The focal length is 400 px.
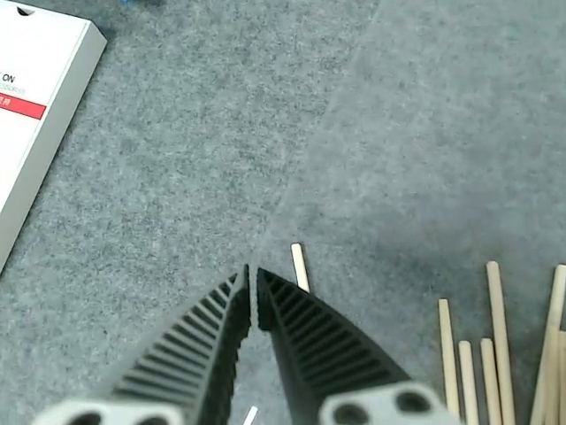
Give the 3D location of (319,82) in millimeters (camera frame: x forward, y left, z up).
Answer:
(258, -25, 84)

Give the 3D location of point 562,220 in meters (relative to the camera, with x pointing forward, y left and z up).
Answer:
(0.225, -0.158, -0.004)

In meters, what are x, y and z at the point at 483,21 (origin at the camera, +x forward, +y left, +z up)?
(0.255, -0.129, 0.122)

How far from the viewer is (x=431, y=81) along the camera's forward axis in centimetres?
25.0

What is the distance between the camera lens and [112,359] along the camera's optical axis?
0.236 meters

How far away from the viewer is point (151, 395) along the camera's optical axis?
7.9 centimetres

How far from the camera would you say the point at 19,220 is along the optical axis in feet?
0.829

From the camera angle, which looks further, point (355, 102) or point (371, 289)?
point (355, 102)

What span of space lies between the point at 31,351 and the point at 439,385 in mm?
237

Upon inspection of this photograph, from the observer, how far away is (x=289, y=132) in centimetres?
25.3

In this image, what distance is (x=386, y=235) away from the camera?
9.18 inches

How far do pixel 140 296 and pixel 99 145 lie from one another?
0.103 metres

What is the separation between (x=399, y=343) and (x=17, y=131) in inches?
10.17

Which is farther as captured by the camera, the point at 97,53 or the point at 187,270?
the point at 97,53

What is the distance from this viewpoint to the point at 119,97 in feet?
0.888

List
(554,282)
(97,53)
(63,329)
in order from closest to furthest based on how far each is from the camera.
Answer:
(554,282)
(63,329)
(97,53)

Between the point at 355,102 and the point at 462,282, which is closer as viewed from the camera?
the point at 462,282

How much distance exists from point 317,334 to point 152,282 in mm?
169

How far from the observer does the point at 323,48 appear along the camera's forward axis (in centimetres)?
26.3

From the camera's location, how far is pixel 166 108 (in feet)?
0.871

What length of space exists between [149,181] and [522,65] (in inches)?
9.56

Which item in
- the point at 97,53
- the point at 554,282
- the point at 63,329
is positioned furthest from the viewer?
the point at 97,53

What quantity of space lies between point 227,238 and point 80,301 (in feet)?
0.322
